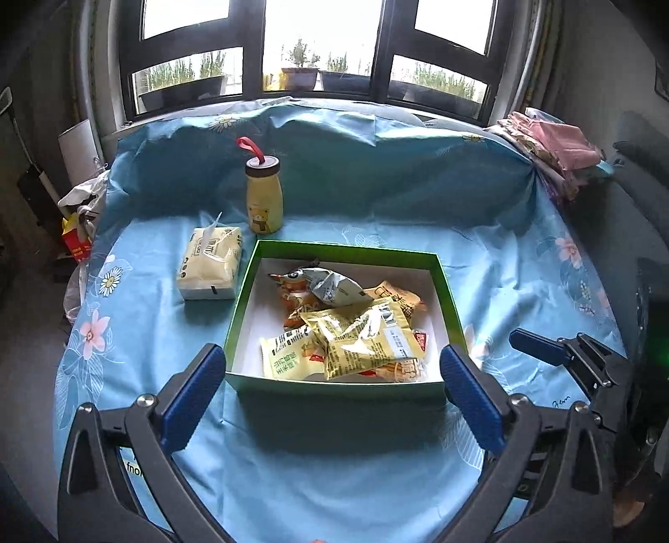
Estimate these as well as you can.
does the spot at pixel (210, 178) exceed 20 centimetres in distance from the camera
Yes
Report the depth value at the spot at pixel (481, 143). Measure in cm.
52.6 centimetres
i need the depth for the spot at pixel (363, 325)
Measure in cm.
28.9 centimetres
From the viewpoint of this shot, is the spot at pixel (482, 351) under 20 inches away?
Yes
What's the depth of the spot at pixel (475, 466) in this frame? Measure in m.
0.213 metres
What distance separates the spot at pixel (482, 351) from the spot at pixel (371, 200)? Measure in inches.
14.9 inches
